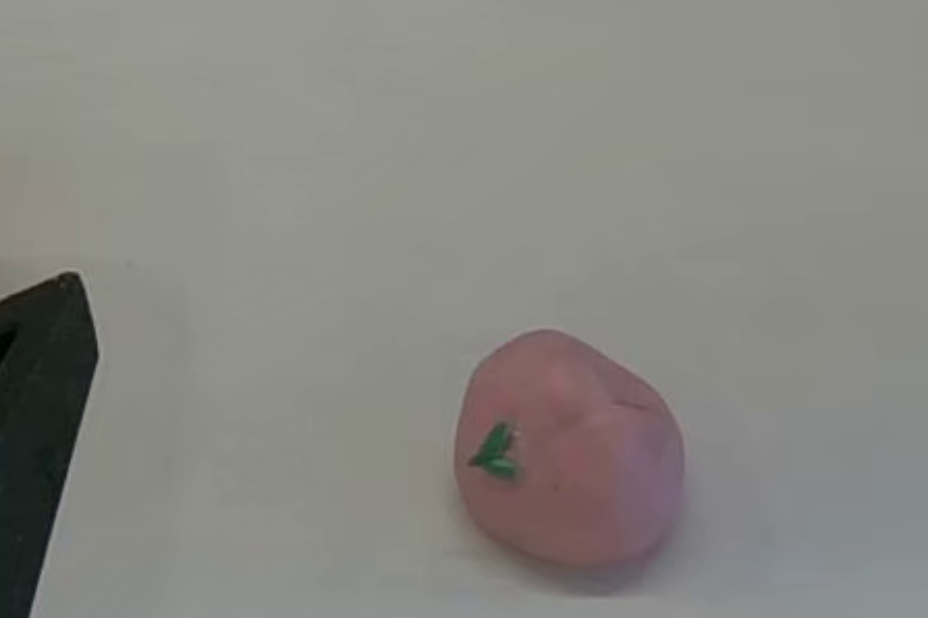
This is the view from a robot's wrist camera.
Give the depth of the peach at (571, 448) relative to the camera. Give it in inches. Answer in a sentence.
From the lens, the peach at (571, 448) is about 12 in away.

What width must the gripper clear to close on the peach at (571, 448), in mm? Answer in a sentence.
To fit around the peach at (571, 448), the fingers should spread 59 mm.

